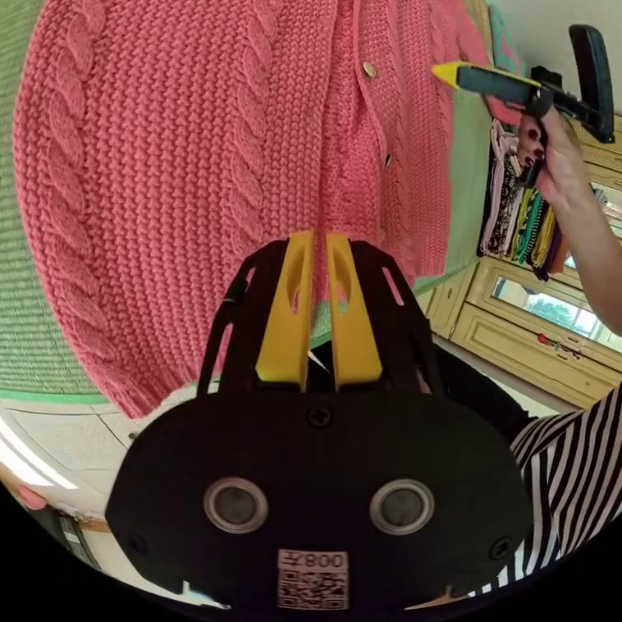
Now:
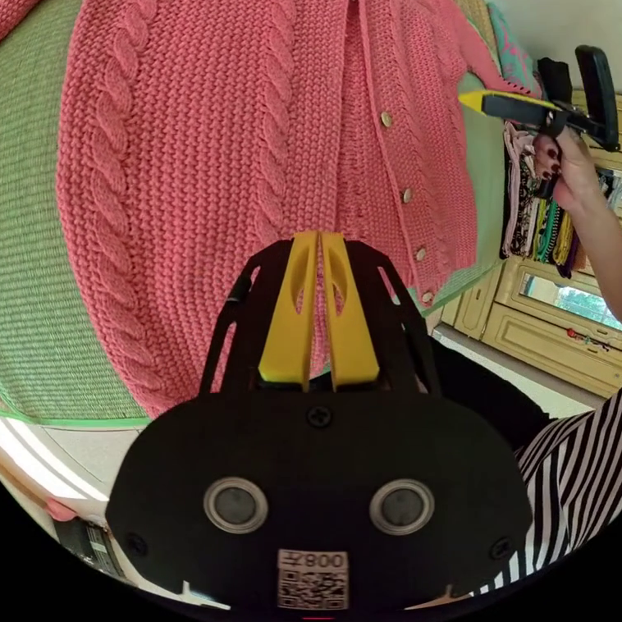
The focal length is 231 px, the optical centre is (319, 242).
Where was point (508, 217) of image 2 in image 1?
[488, 214]
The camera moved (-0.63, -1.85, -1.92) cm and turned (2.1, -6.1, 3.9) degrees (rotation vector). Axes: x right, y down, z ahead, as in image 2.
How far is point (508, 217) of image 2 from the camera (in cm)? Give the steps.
Same point in image 1: (488, 214)
Lens distortion: too large to triangulate
Estimated depth ≈ 47.0 cm
